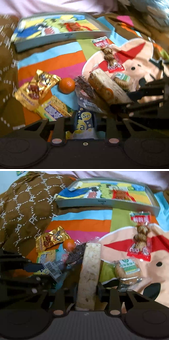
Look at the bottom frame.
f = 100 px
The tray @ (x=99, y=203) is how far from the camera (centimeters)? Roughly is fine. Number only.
26
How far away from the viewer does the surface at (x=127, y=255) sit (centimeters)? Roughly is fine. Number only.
20
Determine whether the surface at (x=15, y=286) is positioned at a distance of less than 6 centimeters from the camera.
no
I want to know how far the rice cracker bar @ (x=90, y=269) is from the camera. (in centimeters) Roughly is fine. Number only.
13
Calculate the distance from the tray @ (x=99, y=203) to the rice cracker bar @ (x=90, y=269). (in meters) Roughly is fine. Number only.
0.22
